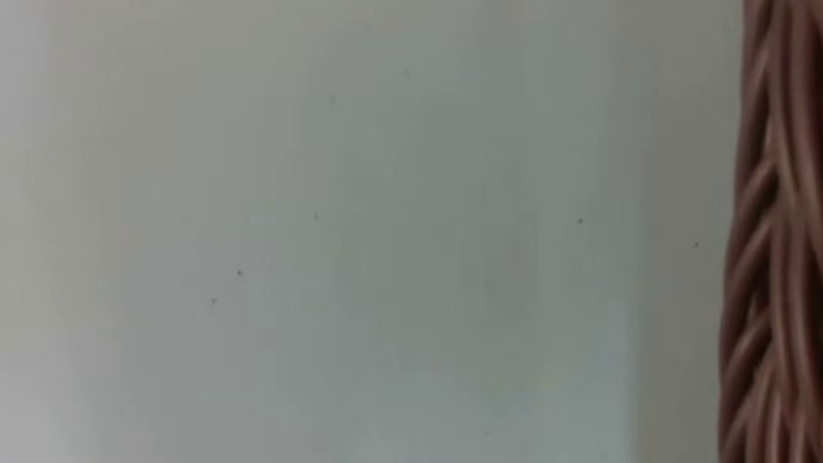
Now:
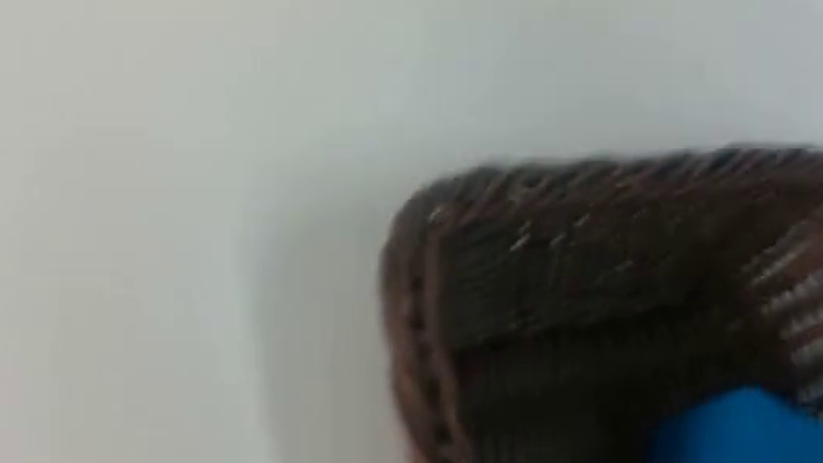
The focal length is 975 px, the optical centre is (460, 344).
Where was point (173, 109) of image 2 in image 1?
out of view
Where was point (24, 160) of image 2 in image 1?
out of view
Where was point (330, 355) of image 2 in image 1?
out of view
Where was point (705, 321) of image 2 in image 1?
out of view
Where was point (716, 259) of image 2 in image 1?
out of view
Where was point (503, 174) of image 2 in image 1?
out of view
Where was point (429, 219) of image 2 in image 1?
out of view
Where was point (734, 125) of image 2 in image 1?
out of view
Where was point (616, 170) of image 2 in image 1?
out of view
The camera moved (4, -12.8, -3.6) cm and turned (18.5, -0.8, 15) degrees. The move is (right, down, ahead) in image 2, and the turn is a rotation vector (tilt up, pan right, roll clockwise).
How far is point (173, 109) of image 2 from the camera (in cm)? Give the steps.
Match in image 1: out of view, so can't triangulate
Estimated depth ≈ 33.0 cm
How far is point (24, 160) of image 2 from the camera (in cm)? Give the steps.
Match in image 1: out of view, so can't triangulate
Estimated depth ≈ 30.9 cm
